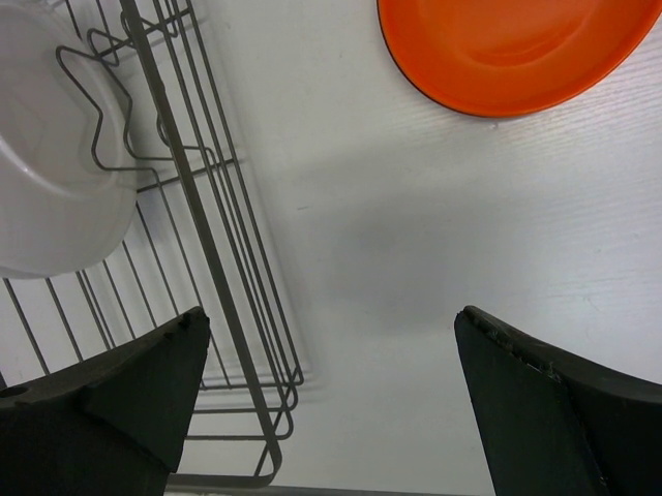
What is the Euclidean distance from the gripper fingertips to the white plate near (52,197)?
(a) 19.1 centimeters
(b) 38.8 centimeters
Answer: a
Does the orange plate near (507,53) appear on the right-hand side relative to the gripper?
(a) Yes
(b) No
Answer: a
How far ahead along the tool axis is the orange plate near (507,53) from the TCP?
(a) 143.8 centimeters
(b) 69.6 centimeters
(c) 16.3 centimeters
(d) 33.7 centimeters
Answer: c
